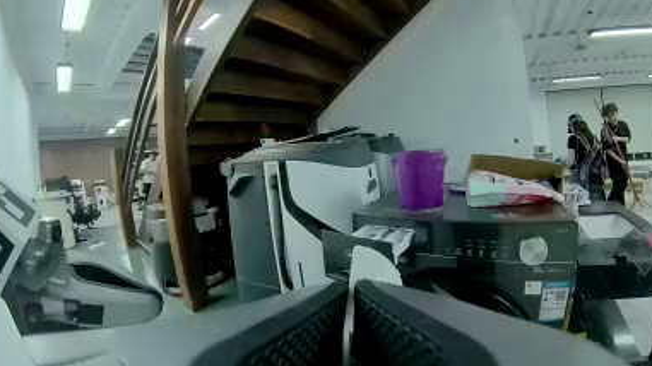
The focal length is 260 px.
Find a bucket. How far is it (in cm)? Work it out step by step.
Location: (420, 171)
Edges: (397, 180), (442, 180)
Apparent size = 442 - 397 = 45 px
Actual size ≈ 13.4 cm
Depth = focal length · actual size / apparent size = 260 · 13.4 / 45 = 77.4 cm
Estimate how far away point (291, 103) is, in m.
2.298
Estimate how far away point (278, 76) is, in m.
1.829
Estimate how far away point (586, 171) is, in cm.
238.1
